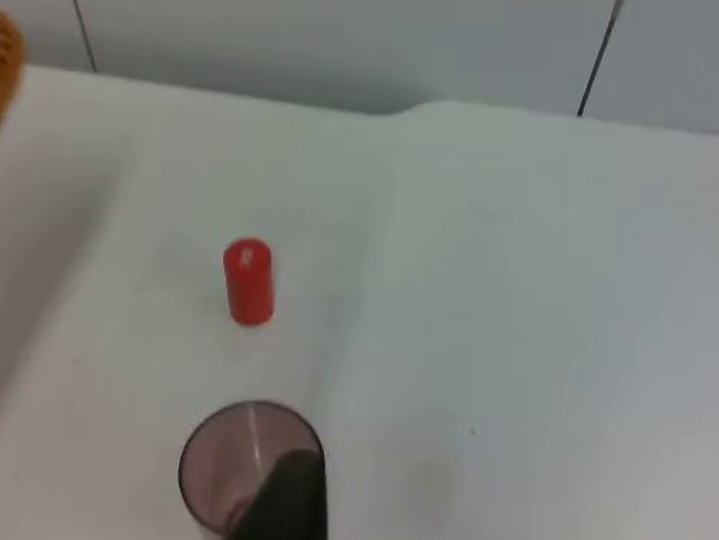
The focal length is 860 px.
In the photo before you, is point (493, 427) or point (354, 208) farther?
point (354, 208)

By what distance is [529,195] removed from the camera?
2.122 feet

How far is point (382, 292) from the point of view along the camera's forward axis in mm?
590

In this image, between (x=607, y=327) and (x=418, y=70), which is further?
(x=418, y=70)

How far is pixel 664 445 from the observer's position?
531mm

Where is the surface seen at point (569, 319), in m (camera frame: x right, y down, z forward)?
(0.141, 0.033, 0.583)

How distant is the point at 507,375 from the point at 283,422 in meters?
0.183

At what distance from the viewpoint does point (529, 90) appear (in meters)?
0.682

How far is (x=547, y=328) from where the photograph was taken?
57.7 cm

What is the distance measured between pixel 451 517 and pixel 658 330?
19.7 centimetres

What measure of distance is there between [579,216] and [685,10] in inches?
6.17

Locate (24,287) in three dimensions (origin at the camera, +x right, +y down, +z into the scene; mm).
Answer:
(-222, 12, 579)

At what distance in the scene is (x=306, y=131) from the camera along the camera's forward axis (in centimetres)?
67.7

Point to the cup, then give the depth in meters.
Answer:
(246, 466), 0.441 meters

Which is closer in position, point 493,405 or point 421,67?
point 493,405

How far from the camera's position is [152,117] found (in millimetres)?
678

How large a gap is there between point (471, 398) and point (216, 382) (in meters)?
0.160

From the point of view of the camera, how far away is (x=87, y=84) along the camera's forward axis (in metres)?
0.697
